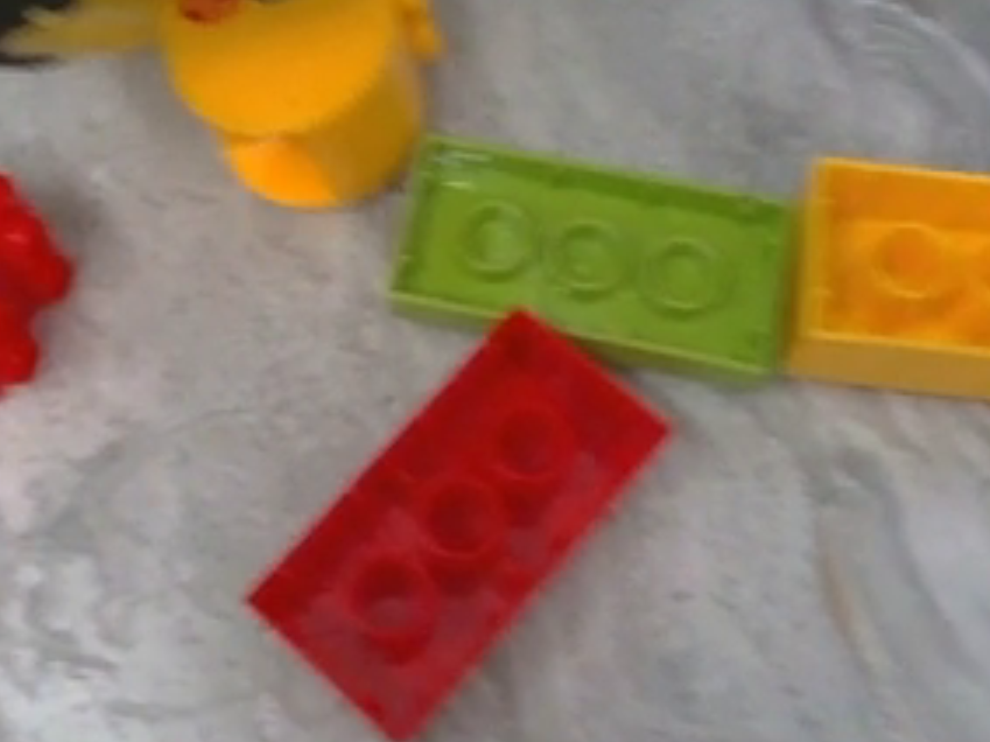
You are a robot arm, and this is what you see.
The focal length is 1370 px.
Query: Suppose the camera were aimed squarely at the long red brick seen at (463, 526). Which way, left or right, should it pan to center the orange brick seen at (963, 278)? Answer in JSON.
Result: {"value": "right"}
Query: Is it true or false that the long red brick seen at (463, 526) lies on the side of the orange brick seen at (963, 278) opposite the right? Answer in JSON.
Result: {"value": "true"}
